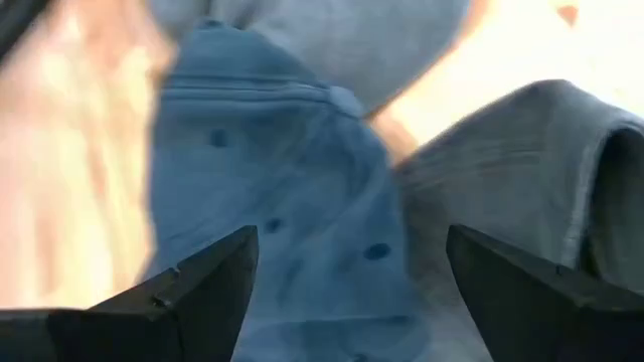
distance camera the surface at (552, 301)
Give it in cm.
6 centimeters, roughly.

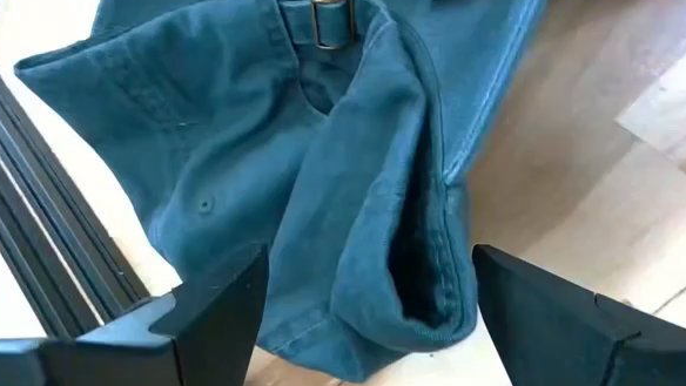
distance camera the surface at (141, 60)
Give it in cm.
15 centimeters, roughly.

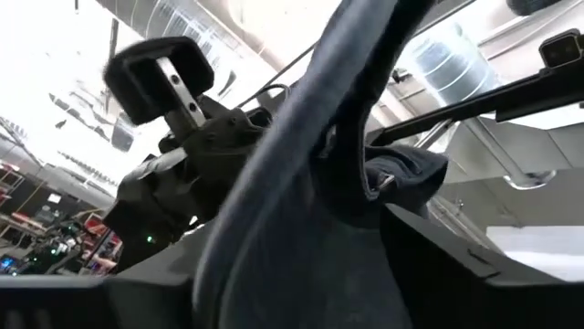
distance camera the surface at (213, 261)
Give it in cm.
7 centimeters, roughly.

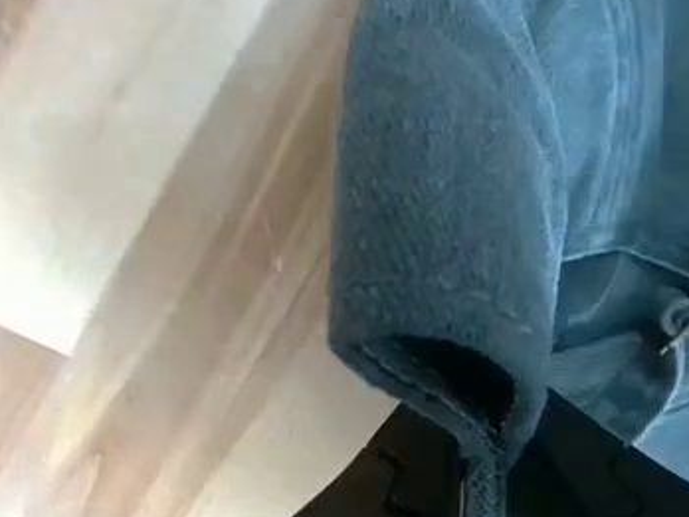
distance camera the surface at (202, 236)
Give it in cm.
17 centimeters, roughly.

